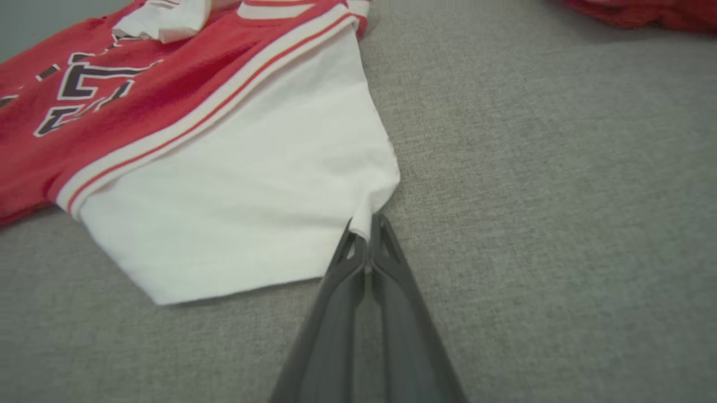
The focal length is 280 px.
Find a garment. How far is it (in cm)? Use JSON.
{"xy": [215, 203], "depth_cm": 11.6}
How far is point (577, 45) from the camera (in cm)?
14.5
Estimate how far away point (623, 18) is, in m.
0.14
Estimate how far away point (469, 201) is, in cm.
10.5
